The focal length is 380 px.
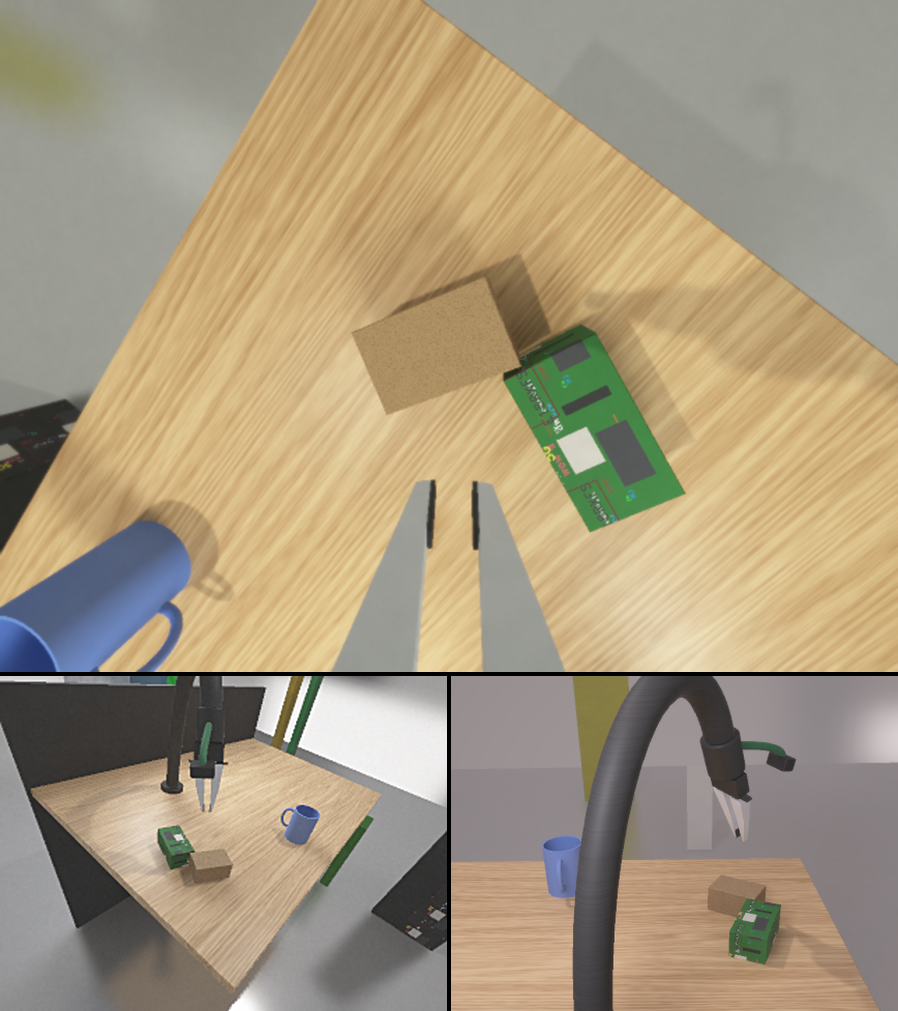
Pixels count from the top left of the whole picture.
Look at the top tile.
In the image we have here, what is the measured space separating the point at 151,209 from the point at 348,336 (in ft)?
4.684

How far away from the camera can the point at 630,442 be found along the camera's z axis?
243 mm

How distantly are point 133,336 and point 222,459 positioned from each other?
14.4 centimetres

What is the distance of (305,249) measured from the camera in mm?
317

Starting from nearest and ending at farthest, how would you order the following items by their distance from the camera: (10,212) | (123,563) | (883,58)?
(123,563) < (883,58) < (10,212)

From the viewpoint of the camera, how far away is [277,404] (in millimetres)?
341

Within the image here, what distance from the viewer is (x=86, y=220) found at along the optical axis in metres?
1.349

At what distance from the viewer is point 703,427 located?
28.6cm

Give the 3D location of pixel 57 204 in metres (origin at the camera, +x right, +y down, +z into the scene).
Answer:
(-1.414, -0.478, 1.360)

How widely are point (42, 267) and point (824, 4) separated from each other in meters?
2.555

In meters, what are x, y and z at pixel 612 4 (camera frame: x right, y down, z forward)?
(0.436, -0.889, 1.006)

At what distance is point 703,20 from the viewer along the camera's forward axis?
97.9 cm

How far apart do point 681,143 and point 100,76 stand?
6.074ft

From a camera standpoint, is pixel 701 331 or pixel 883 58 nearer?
pixel 701 331

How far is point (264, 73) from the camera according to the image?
3.867ft

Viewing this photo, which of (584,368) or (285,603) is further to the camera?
(285,603)

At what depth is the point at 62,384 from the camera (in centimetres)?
146.4

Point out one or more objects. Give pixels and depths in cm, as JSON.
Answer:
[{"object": "mug", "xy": [96, 603], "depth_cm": 30.2}, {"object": "box", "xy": [438, 346], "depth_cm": 25.5}]
